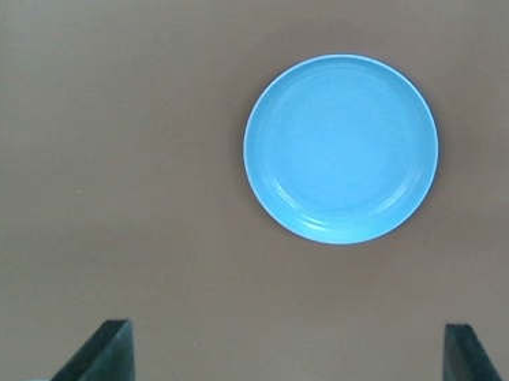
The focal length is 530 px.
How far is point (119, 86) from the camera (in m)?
0.551
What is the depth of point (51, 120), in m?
0.559
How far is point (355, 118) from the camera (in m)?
0.548
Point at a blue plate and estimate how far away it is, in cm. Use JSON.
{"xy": [341, 131], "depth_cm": 55.1}
